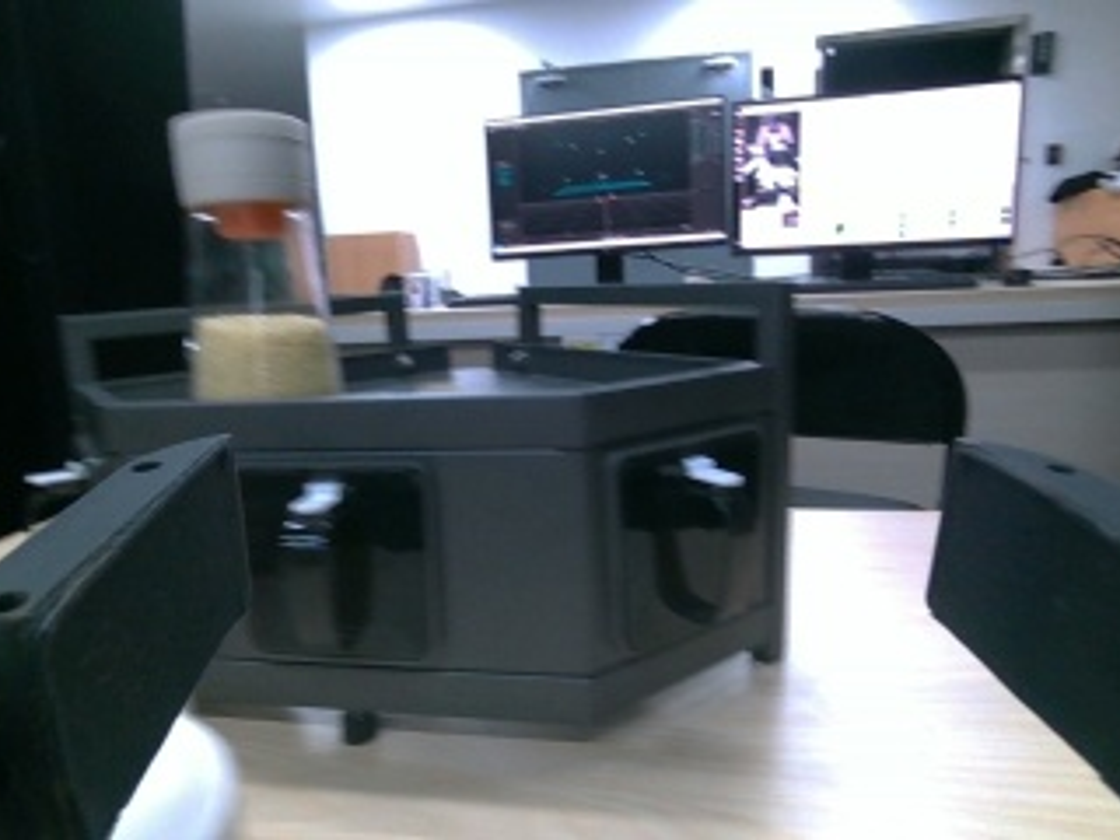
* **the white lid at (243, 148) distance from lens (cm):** 31.9
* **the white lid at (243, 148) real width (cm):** 5.7
